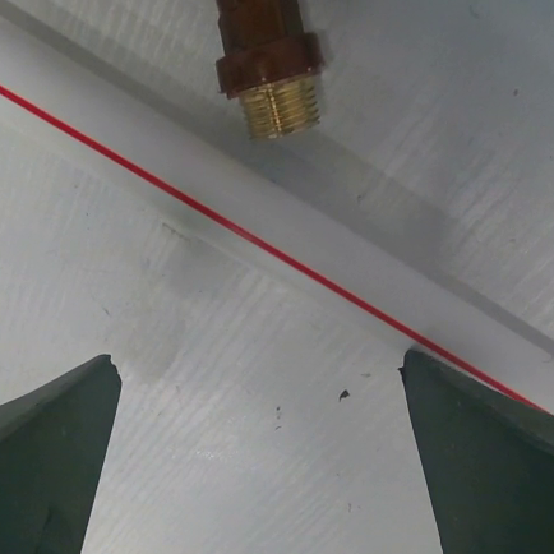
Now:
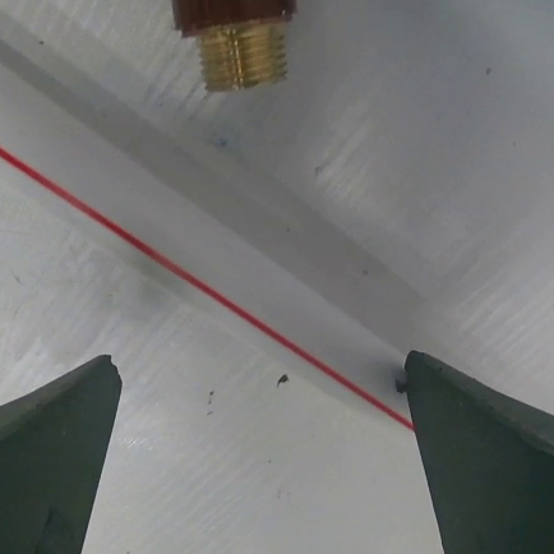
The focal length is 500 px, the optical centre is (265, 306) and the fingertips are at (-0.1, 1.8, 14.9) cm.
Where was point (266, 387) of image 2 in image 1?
[328, 402]
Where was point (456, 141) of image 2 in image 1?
[491, 160]
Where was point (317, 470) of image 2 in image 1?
[385, 483]
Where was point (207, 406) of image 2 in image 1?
[275, 421]
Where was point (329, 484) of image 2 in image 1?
[399, 498]
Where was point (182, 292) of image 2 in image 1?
[246, 317]
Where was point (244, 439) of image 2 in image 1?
[312, 453]
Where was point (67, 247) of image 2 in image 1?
[145, 281]
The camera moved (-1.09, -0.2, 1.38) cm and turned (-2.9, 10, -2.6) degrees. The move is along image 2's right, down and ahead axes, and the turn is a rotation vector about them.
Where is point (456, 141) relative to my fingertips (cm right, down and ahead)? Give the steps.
In image 1: (491, 160)
Lens distortion: small
Without the rotation = (491, 160) rotated by (2.9, -10, 2.6) degrees = (402, 150)
Shift in x = 402 - 456 = -54 px
Pixels from centre = 402 - 265 = 137 px
Depth = (focal length * move right - pixels from centre * move ahead) / shift = (500 * (-1.09) - 137 * 1.38) / (-54) = (-545 - 189.06) / (-54) = -734.06 / (-54) = 13.6 cm
Right of the camera = (x - centre x) * depth / focal length = (456 - 265) * 13.6 / 500 = 5.2 cm
Down from the camera = (y - centre y) * depth / focal length = (141 - 306) * 13.6 / 500 = -4.5 cm
Offset = (right, down, depth) - fingertips = (5.2, -4.5, 13.6) - (-0.1, 1.8, 14.9) = (5.3, -6.3, -1.3) cm
If I closed now, would that point be between the fingertips? no
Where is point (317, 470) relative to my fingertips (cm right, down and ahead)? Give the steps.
In image 1: (385, 483)
Lens distortion: small
Without the rotation = (385, 483) rotated by (2.9, -10, 2.6) degrees = (287, 454)
Shift in x = 287 - 317 = -30 px
Pixels from centre = 287 - 265 = 22 px
Depth = (focal length * move right - pixels from centre * move ahead) / shift = (500 * (-1.09) - 22 * 1.38) / (-30) = (-545 - 30.36) / (-30) = -575.36 / (-30) = 19.2 cm
Right of the camera = (x - centre x) * depth / focal length = (317 - 265) * 19.2 / 500 = 2.0 cm
Down from the camera = (y - centre y) * depth / focal length = (470 - 306) * 19.2 / 500 = 6.3 cm
Offset = (right, down, depth) - fingertips = (2.0, 6.3, 19.2) - (-0.1, 1.8, 14.9) = (2.1, 4.5, 4.3) cm
If I closed now, would that point be between the fingertips? no
